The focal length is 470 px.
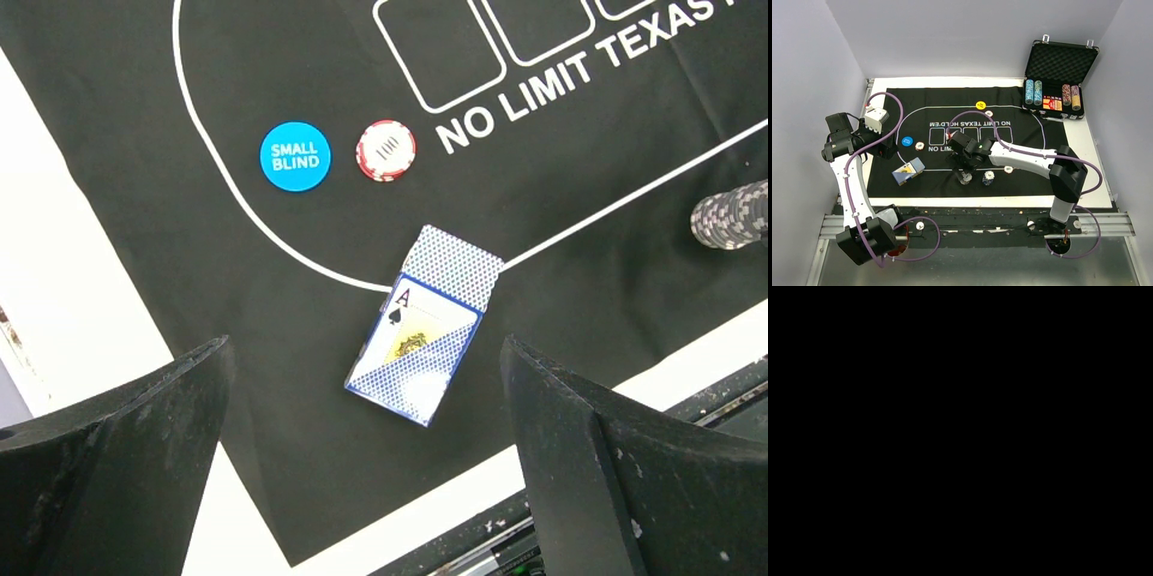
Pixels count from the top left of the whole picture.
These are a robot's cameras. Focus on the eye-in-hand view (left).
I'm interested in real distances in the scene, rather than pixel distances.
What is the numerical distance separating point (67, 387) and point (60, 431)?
1.045 ft

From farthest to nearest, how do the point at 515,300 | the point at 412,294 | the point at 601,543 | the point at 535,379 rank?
the point at 515,300 > the point at 412,294 > the point at 535,379 > the point at 601,543

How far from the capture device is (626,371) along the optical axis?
360 millimetres

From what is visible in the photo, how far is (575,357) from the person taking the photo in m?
0.36

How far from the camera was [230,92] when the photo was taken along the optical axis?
341 millimetres

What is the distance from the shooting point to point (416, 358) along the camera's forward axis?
32.9cm

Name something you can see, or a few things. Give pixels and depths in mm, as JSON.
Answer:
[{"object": "box", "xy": [423, 327], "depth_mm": 330}, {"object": "blue small-blind disc", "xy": [295, 157], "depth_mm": 342}, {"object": "red chip", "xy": [385, 149], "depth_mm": 339}]

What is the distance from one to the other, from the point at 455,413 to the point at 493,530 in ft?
0.31

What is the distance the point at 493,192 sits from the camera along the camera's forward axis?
1.158 feet

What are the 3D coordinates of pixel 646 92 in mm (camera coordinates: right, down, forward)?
(200, -156, 360)

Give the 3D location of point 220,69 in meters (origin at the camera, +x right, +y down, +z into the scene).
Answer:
(-0.122, -0.164, 0.340)

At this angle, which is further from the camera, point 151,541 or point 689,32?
point 689,32

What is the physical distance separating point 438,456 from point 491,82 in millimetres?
284

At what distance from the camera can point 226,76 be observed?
13.40 inches

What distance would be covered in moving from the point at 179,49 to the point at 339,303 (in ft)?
0.72

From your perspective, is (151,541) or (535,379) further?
(535,379)

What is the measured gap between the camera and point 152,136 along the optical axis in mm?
337

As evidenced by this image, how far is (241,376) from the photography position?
0.34 meters
